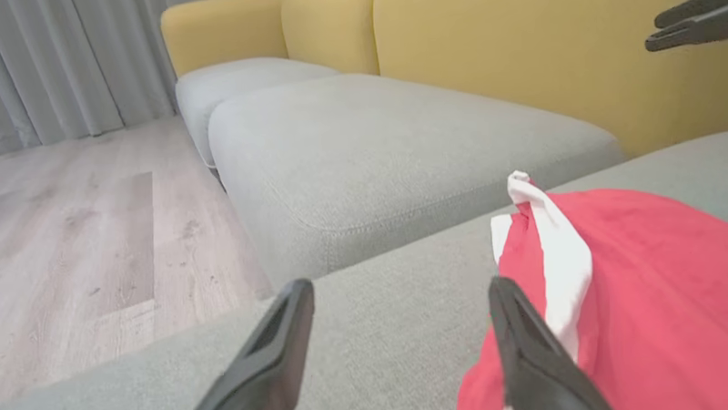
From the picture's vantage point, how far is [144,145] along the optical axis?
2585mm

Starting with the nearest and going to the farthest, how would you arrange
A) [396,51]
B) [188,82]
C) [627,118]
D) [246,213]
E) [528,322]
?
1. [528,322]
2. [627,118]
3. [246,213]
4. [396,51]
5. [188,82]

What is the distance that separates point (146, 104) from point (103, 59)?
0.348 meters

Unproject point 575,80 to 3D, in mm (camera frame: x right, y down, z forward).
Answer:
(388, -228, 815)

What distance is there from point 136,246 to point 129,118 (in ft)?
7.044

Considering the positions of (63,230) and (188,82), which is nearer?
(63,230)

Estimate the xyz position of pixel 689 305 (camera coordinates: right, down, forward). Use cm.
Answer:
(16.1, 4.9, 20.2)

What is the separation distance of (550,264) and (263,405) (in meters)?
0.223

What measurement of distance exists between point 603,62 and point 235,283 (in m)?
0.900

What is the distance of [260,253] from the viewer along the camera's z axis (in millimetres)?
790

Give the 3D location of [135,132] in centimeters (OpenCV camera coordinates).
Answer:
(-142.2, -44.4, 294.2)

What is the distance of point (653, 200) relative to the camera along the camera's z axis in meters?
0.298

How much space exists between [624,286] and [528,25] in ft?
2.616

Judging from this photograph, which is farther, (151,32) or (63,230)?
(151,32)

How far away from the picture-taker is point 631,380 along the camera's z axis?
176mm

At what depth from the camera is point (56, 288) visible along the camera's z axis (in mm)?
1221

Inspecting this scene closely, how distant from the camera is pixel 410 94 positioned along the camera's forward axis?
3.298 feet

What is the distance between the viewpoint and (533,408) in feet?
0.246

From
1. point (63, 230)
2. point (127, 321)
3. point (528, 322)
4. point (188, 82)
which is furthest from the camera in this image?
point (188, 82)

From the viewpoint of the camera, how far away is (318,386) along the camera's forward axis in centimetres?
24.6

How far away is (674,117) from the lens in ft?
2.219

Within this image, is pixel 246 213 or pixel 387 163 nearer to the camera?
pixel 387 163

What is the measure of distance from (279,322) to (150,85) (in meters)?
3.504
